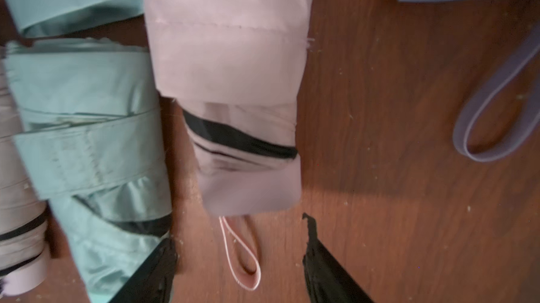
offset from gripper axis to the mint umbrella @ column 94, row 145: Left 7 cm, up 4 cm.
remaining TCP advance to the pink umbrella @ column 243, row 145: 1 cm.
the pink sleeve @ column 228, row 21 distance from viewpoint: 7 cm.
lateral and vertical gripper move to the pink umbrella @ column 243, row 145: Left 0 cm, up 5 cm.
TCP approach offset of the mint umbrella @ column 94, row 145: 2 cm.
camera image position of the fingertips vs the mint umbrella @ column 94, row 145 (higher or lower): Lower.
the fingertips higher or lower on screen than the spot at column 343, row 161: Lower.
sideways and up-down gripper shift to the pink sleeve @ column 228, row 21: Left 1 cm, up 9 cm.
